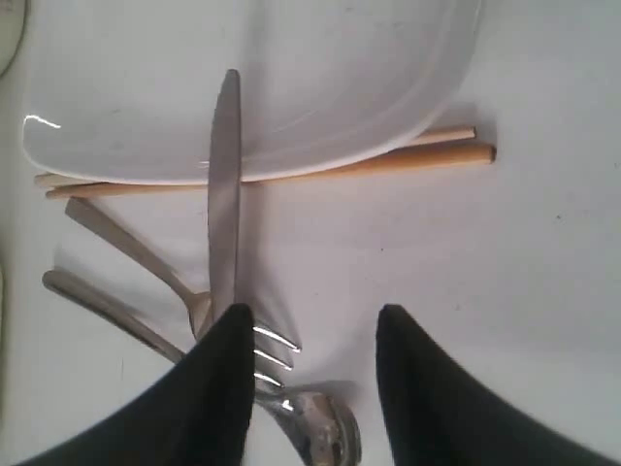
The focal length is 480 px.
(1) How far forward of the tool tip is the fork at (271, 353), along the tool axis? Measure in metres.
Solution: approx. 0.061 m
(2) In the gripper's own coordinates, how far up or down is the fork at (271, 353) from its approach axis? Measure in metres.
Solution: down by 0.051 m
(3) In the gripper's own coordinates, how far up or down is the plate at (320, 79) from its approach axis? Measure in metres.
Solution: up by 0.054 m
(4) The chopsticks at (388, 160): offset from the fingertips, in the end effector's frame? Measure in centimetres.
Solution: right by 2.8 cm, then up by 2.7 cm, then forward by 7.4 cm
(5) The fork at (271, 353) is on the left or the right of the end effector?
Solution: left
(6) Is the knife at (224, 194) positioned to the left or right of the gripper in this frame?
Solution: left
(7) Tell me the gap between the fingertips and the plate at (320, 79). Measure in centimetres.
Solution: approx. 11.5 cm
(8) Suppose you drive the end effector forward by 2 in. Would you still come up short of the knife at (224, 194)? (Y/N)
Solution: Y
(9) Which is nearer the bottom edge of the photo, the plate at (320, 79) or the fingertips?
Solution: the fingertips
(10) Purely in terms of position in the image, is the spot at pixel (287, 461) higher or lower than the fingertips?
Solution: lower
